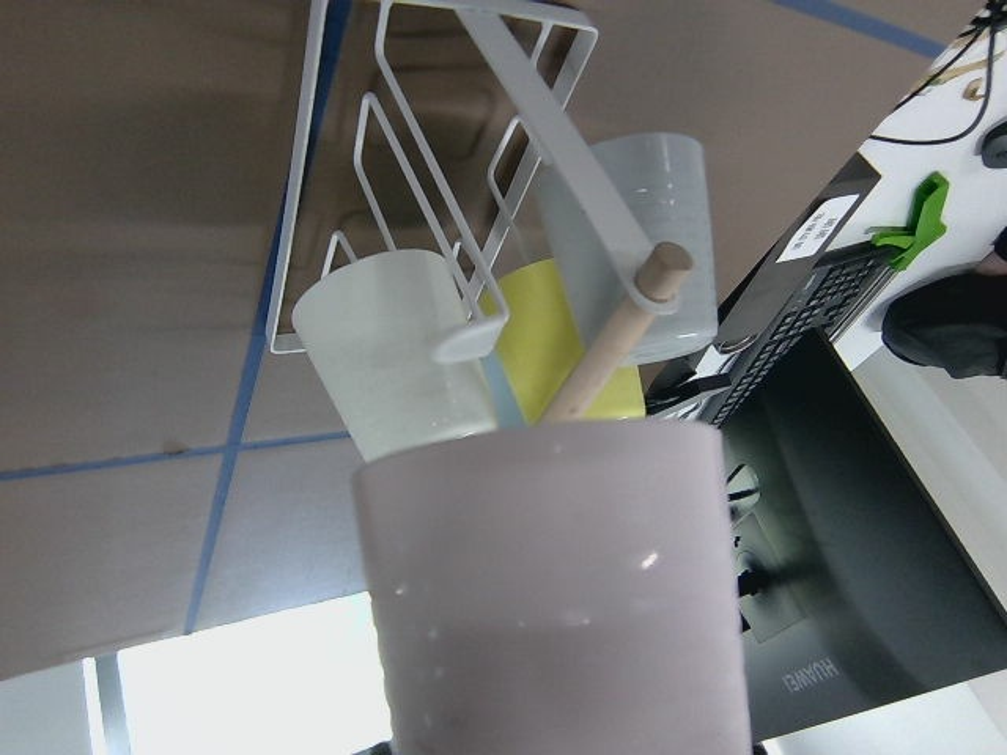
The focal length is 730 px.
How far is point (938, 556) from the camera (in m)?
0.589
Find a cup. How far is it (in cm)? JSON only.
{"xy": [551, 573], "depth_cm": 10.7}
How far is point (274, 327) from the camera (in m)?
0.414
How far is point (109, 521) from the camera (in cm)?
55.4
